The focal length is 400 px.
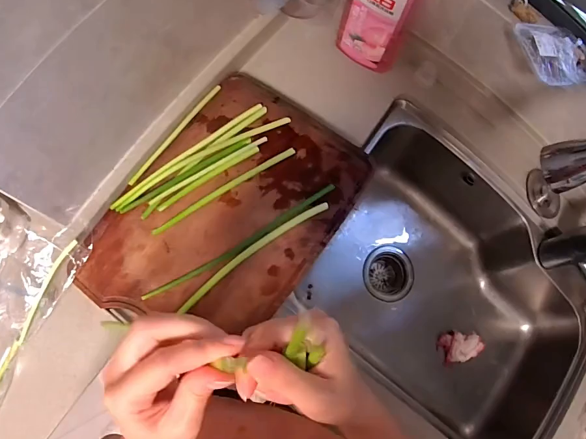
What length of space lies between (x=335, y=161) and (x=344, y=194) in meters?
0.049

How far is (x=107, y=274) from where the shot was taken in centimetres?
48.6

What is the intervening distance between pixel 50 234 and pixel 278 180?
316 mm

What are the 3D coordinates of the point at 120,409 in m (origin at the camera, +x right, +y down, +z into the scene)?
(-0.092, 0.104, 0.186)

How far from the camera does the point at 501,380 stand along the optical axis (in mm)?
743

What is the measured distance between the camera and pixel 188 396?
0.637 feet

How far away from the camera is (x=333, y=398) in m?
0.220

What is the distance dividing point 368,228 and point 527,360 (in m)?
0.502

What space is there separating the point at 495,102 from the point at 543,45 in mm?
186

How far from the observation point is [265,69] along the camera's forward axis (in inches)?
24.48

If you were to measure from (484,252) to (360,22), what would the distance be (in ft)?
1.744

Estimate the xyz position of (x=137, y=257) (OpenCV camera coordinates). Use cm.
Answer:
(-20.2, 4.8, 49.3)

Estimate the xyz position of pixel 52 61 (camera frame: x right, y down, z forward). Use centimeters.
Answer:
(-20.7, -15.2, 29.4)

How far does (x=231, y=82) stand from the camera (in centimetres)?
57.8

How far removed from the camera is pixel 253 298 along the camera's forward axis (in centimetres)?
50.5

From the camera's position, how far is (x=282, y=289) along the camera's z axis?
0.515m

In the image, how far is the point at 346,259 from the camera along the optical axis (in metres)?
0.772
